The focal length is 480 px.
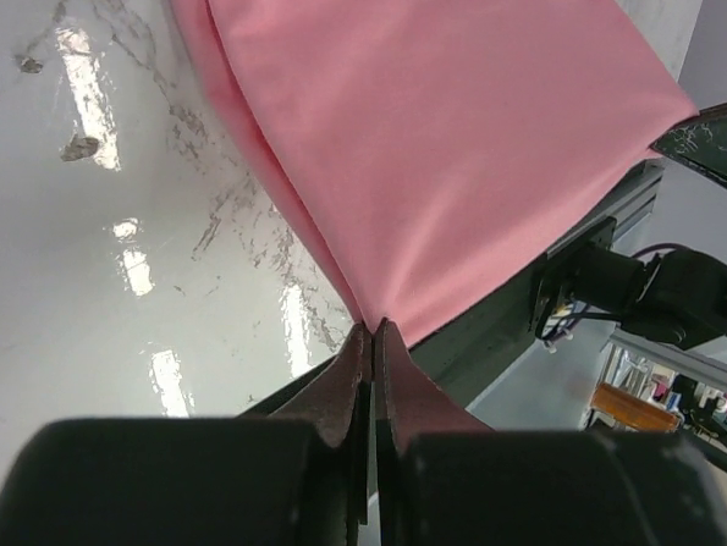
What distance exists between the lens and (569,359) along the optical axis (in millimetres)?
678

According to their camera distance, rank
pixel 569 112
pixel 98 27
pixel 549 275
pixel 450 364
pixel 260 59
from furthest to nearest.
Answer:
pixel 549 275 → pixel 450 364 → pixel 569 112 → pixel 260 59 → pixel 98 27

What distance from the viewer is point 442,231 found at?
0.160 m

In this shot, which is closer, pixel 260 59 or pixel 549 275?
pixel 260 59

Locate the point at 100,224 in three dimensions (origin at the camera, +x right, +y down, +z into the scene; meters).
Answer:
(-0.085, -0.016, 0.157)

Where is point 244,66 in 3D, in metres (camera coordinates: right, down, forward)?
(-0.038, -0.067, 0.155)

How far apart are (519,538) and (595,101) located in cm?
22.8

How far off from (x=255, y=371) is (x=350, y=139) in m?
0.126

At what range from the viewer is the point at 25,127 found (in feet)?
0.437

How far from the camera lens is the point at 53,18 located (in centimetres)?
12.9

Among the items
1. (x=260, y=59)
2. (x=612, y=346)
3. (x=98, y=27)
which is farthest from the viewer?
(x=612, y=346)

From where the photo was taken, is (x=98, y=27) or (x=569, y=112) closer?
(x=98, y=27)

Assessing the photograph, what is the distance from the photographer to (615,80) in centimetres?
22.1

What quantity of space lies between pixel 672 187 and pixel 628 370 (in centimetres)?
52.1

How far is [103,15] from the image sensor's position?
0.136 m

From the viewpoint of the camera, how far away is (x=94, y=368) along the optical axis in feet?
0.570

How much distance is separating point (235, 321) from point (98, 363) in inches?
2.22

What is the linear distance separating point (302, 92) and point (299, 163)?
2.7 cm

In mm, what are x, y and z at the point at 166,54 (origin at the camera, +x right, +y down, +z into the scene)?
(-62, -70, 152)

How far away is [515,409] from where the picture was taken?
56.6 cm

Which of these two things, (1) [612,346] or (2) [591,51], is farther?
(1) [612,346]

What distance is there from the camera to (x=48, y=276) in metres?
0.151

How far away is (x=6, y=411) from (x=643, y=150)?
0.268m
